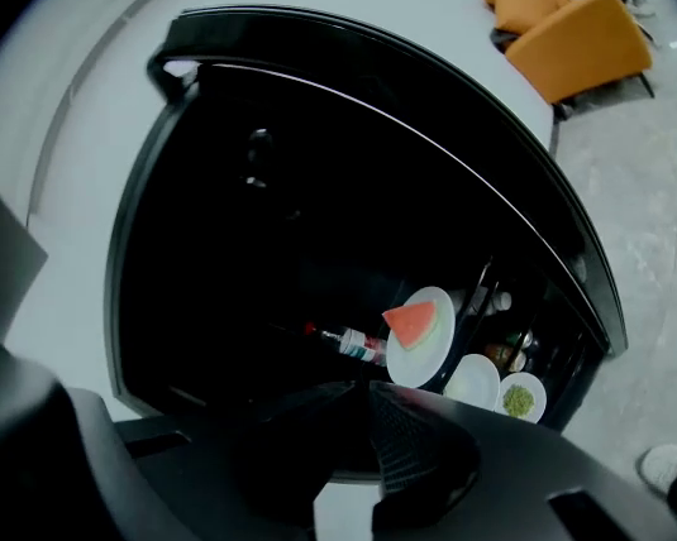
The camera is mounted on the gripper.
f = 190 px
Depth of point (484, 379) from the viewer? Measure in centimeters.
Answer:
27.6 cm
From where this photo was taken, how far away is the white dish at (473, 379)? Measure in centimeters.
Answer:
29.7 cm
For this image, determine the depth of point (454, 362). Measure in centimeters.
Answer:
23.7 cm
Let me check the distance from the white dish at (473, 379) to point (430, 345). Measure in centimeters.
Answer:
22.6 cm
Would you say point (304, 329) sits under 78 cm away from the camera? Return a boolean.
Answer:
True
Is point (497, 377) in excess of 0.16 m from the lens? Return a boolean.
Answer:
True
